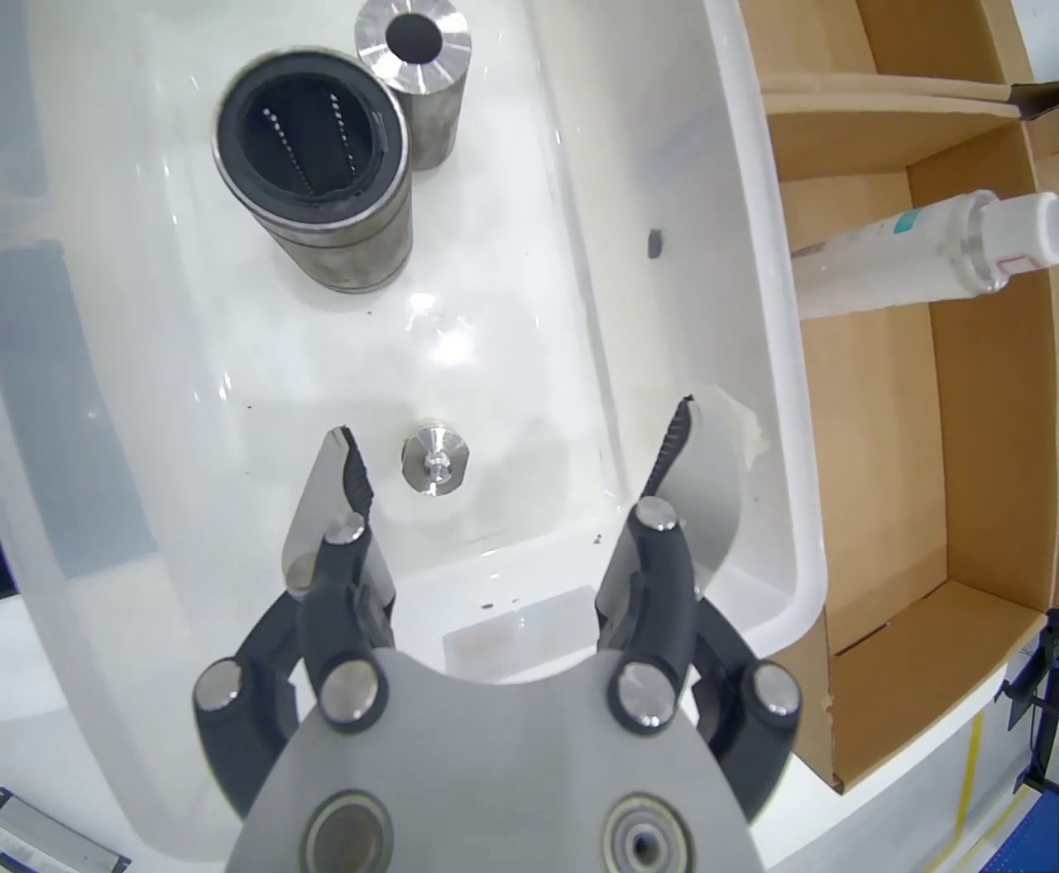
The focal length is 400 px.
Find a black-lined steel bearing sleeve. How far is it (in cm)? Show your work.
Location: (317, 207)
Endpoints: (260, 225), (398, 103)
Size in pixels = sqrt((398 - 260)^2 + (225 - 103)^2) = 184 px
Actual size ≈ 5.0 cm
Distance = focal length * actual size / size in pixels = 400 * 5.0 / 184 = 10.9 cm
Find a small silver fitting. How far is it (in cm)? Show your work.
Location: (435, 465)
Endpoints: (425, 494), (442, 426)
Size in pixels = sqrt((442 - 425)^2 + (494 - 426)^2) = 70 px
Actual size ≈ 3.2 cm
Distance = focal length * actual size / size in pixels = 400 * 3.2 / 70 = 18.3 cm
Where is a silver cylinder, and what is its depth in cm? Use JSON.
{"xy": [418, 76], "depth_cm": 12.5}
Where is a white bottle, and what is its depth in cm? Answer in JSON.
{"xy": [912, 246], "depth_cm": 14.2}
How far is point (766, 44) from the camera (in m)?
0.20
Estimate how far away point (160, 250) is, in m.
0.15
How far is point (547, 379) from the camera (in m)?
0.20
